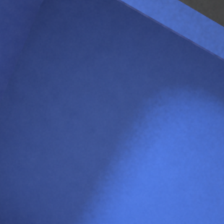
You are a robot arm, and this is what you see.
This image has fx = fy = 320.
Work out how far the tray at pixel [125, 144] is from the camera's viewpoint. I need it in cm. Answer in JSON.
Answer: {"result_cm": 13}
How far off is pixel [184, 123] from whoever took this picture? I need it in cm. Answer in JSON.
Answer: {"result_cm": 13}
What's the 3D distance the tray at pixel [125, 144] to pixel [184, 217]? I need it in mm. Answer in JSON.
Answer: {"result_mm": 45}
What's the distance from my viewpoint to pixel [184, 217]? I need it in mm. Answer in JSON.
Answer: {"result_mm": 141}
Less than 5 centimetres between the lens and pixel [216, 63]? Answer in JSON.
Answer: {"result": false}
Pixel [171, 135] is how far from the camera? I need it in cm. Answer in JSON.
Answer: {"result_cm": 13}
